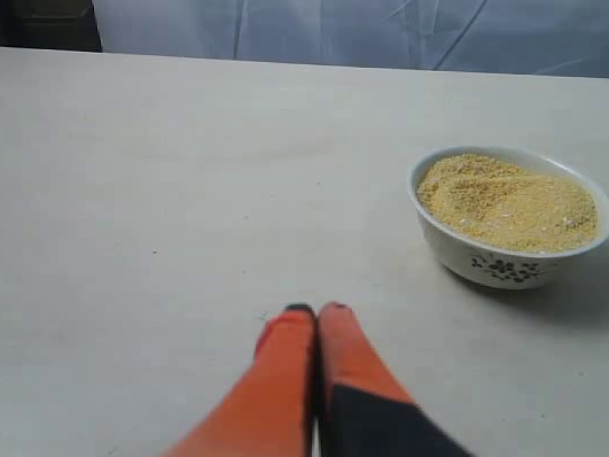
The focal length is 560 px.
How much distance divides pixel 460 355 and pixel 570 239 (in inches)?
3.76

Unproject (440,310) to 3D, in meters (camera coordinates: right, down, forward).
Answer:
(0.085, 0.051, 0.354)

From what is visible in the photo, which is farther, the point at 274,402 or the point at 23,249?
the point at 23,249

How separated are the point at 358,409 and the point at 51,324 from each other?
1.015ft

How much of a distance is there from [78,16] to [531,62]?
0.636 metres

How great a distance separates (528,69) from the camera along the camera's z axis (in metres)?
0.765

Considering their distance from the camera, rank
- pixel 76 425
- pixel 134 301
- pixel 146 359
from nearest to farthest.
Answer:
pixel 76 425 → pixel 146 359 → pixel 134 301

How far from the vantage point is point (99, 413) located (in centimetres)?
29.8

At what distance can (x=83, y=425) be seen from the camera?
0.293 m

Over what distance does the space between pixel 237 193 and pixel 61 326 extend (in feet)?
0.539

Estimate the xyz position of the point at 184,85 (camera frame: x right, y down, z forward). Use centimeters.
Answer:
(-13.1, -15.5, 60.8)

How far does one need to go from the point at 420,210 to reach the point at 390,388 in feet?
0.875

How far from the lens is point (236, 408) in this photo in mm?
79

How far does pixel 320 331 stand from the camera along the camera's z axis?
0.338 ft

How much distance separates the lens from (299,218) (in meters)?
0.424

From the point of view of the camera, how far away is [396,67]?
781mm

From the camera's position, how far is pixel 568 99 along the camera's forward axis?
59.2cm

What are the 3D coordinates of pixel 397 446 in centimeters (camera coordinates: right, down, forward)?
(1.1, 2.6, 7.1)

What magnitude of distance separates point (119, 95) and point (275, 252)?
0.984 feet

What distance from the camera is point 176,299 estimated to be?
360 mm

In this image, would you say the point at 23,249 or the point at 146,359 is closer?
the point at 146,359

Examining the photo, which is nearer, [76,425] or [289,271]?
[76,425]

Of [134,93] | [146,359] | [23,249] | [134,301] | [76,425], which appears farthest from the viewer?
[134,93]
